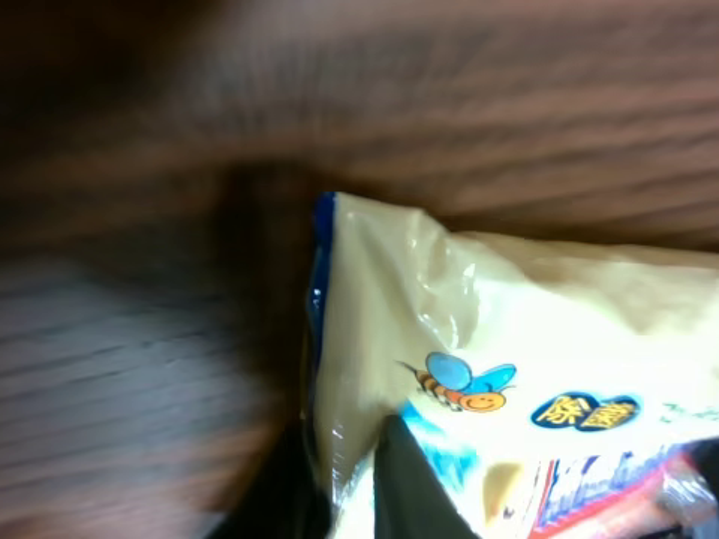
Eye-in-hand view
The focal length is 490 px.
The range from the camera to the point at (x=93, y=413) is eighty-five millimetres.
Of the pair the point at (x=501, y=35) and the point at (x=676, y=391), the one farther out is the point at (x=676, y=391).
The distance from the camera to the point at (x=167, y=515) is one hundred nineteen millimetres.
